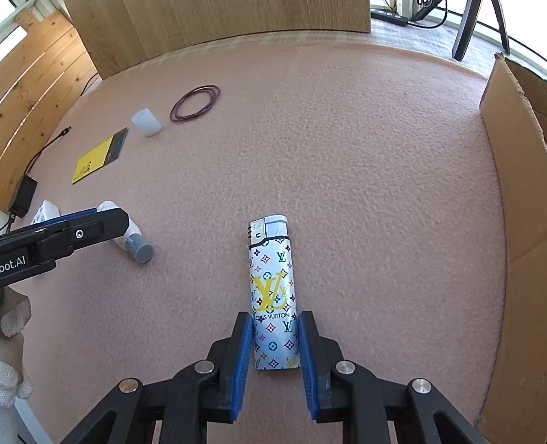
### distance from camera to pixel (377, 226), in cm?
Roughly 13.4 cm.

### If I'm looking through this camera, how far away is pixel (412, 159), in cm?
Roughly 14.7 cm.

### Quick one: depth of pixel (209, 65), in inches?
Roughly 10.6 in.

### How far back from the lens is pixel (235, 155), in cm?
Roughly 18.2 cm.

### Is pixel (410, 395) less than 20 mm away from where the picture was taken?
No.

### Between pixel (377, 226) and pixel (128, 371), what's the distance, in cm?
Roughly 18.8 cm.

